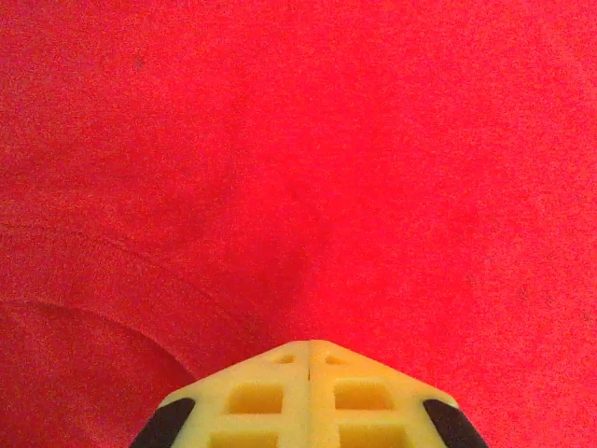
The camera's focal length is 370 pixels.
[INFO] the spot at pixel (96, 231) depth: 11 centimetres
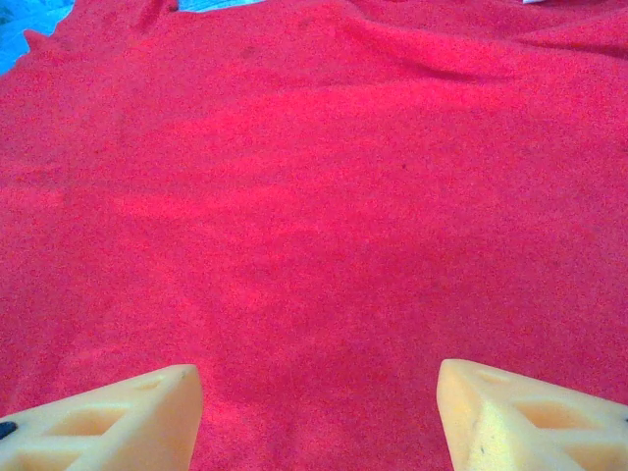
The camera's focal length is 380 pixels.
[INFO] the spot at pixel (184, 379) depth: 8 centimetres
